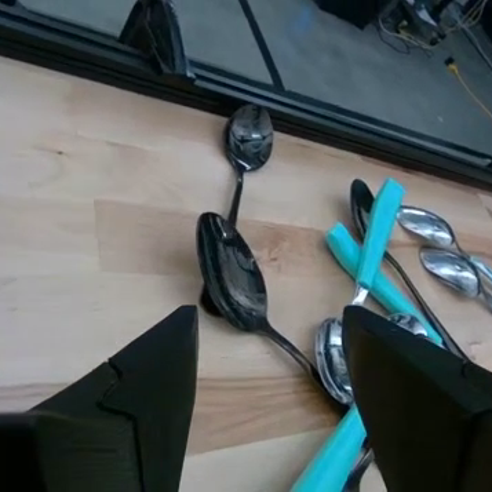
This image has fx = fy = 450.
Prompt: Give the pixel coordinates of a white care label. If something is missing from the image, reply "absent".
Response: absent

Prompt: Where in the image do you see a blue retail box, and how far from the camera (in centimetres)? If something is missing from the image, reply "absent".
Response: absent

